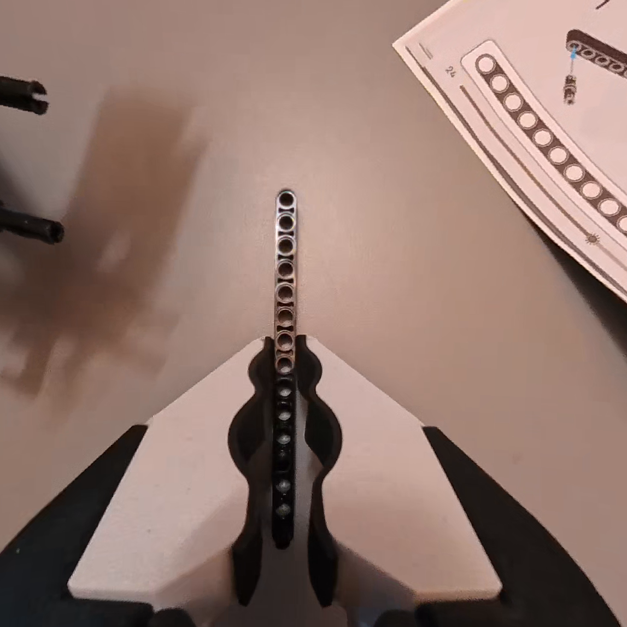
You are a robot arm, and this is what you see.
The camera sees the grey table at (x=384, y=27) at a depth of 17.6 cm.
Between the long black holed beam at (x=285, y=265) and the spot at pixel (x=144, y=519), the object deeper in the scene is the long black holed beam at (x=285, y=265).
The spot at pixel (x=447, y=214) is at a depth of 16.4 cm.
The camera sees the spot at pixel (x=93, y=180) at a depth of 16.7 cm.
